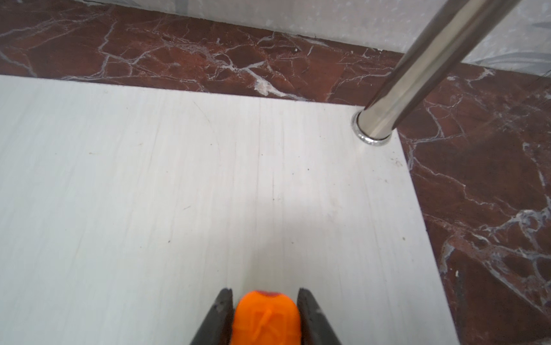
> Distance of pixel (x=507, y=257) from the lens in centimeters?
21.8 centimeters
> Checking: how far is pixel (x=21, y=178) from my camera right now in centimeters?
11.4 centimeters
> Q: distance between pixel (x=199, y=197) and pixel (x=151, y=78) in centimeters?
18.7 centimeters
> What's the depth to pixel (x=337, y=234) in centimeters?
13.2 centimeters
